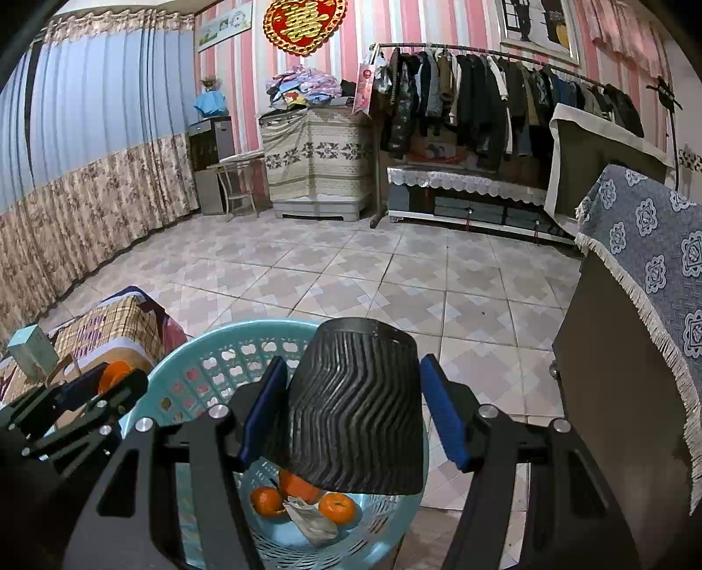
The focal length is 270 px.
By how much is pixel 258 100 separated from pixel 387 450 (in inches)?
113.31

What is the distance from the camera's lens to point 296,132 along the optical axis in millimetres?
1691

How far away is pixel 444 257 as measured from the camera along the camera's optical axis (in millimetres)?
1466

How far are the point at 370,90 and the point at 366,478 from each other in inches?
72.79

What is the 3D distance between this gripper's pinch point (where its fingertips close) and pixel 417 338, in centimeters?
86.1

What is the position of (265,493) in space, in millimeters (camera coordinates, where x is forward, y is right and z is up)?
(268, -115, -271)

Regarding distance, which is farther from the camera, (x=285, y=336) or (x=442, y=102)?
(x=442, y=102)

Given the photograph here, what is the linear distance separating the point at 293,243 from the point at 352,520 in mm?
1606

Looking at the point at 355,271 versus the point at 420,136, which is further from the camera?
the point at 420,136

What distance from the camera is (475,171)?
5.616 ft

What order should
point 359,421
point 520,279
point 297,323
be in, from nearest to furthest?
point 359,421 < point 297,323 < point 520,279

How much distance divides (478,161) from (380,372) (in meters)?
2.16

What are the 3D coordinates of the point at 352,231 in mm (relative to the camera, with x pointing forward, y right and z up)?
(1833, 0, 390)

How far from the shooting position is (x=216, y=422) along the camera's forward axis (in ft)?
0.21

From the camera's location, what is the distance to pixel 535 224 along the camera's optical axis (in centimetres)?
159.1

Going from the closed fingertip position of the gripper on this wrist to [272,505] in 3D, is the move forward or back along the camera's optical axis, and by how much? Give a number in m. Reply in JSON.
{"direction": "forward", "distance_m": 0.127}

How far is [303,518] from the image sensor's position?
0.813 ft

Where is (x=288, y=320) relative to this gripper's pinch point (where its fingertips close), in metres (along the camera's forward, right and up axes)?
(0.135, -0.065, 0.004)

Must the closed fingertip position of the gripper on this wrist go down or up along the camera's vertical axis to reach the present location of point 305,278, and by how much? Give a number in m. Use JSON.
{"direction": "up", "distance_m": 0.083}

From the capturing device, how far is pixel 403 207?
189.5 centimetres

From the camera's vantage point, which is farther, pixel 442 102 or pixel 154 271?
pixel 154 271

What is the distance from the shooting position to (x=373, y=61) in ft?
4.34

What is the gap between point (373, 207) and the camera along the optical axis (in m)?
2.11

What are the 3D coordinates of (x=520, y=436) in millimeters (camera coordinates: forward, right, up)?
(61, 51, -45)

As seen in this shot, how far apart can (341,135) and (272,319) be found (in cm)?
174.3

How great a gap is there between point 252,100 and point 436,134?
184.2cm

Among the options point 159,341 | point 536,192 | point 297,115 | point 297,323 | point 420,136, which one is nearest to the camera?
point 297,323
